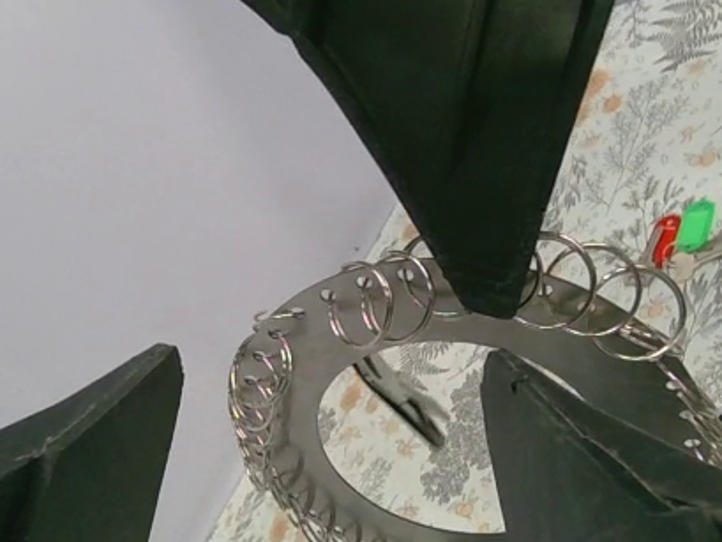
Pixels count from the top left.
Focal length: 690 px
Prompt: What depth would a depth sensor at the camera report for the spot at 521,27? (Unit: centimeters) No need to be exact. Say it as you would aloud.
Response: Fourteen centimetres.

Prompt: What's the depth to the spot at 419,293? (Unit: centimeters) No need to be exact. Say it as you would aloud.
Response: Seventeen centimetres.

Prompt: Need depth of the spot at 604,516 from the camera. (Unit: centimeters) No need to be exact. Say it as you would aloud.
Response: Eight centimetres.

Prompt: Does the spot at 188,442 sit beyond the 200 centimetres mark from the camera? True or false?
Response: False.

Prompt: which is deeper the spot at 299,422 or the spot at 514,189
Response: The spot at 299,422.

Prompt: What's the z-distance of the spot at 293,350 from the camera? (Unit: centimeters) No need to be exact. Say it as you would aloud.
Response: Nineteen centimetres.

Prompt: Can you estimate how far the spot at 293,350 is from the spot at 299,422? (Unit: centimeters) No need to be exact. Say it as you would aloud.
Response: Three centimetres.

